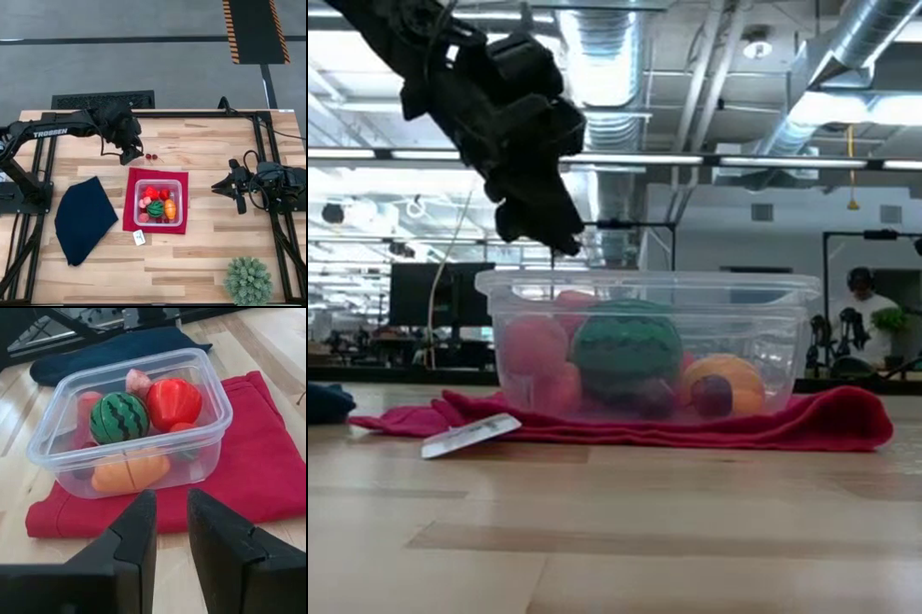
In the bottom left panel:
Operator: is the striped green ball at (118, 418) left of the jaws
Write 1 for yes and 0 for no.
Robot: 1
Operator: how much further does the gripper need to advance to be level with the striped green ball at (118, 418)
Answer in a sentence.
Robot: Looking down the gripper's axis, the fingertips are behind the striped green ball at (118, 418) by 18.7 centimeters.
